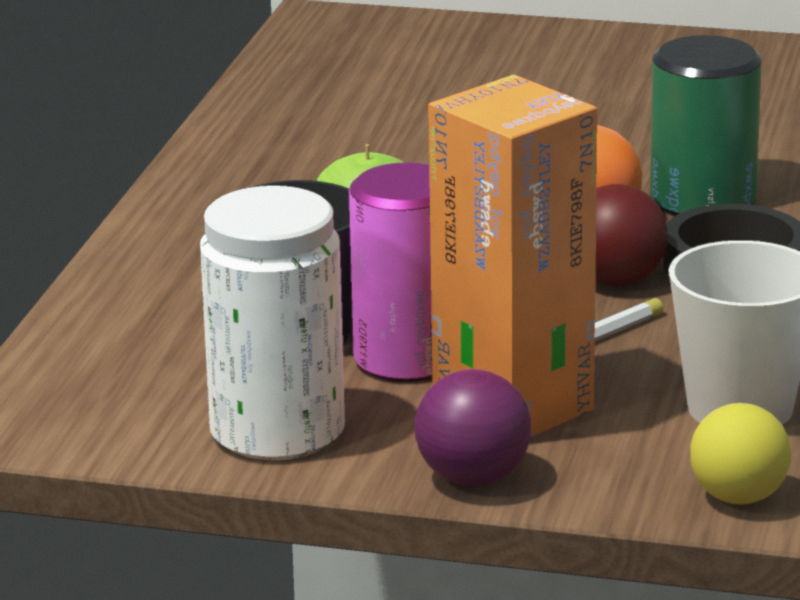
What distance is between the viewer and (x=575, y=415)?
5.704 ft

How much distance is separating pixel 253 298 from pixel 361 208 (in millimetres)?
125

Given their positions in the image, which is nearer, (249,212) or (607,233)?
(249,212)

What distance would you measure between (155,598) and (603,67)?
853mm

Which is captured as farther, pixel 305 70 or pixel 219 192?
pixel 305 70

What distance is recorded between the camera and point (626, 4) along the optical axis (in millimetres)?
2341

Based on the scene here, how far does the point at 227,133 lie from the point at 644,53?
35.3 cm

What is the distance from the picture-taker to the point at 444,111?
1.664 metres

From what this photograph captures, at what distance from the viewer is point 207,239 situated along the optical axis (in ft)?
5.456

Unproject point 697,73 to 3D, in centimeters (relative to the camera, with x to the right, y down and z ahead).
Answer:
(19.9, -15.2, 194.9)

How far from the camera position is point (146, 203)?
6.686 ft

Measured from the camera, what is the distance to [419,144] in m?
2.125

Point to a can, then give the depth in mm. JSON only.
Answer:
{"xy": [704, 123], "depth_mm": 1961}

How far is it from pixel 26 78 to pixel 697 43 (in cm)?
224.3

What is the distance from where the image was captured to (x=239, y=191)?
1692 mm

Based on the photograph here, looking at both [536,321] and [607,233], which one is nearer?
[536,321]

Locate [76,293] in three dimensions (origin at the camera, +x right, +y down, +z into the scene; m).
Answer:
(-0.212, -0.004, 1.908)

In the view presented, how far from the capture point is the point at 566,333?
5.607 feet
